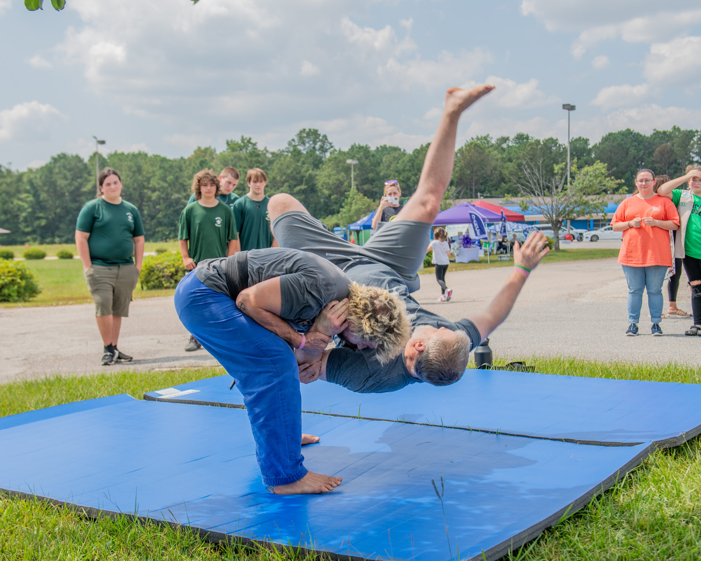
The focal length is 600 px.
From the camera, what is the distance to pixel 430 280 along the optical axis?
1756cm

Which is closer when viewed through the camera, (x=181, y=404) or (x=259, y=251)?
(x=259, y=251)

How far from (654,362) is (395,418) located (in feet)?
10.4

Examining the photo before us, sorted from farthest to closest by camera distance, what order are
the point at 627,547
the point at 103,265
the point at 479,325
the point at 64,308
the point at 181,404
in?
1. the point at 64,308
2. the point at 103,265
3. the point at 181,404
4. the point at 479,325
5. the point at 627,547

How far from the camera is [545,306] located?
1074 centimetres

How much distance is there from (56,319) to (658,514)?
443 inches

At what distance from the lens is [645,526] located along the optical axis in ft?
7.98

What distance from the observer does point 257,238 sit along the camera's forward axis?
293 inches

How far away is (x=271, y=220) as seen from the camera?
12.4 feet

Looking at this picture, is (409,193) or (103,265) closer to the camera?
(103,265)

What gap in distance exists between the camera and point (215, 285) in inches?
113

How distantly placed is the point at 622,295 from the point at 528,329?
454 cm

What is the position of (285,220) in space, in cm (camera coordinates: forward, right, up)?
(362, -39, 36)

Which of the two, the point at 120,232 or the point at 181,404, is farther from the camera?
the point at 120,232

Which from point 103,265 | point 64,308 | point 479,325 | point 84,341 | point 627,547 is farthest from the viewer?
point 64,308

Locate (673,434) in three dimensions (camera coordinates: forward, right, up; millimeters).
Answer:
(3270, 1757, -837)

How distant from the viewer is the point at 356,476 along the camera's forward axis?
306cm

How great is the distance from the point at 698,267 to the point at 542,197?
23623 mm

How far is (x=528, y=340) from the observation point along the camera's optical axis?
7574 millimetres

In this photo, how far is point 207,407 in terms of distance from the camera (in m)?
4.48

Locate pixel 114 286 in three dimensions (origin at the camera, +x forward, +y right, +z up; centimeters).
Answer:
(670, -263, -7)

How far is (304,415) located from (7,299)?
13.4 metres

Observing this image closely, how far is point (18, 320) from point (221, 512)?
1052 cm
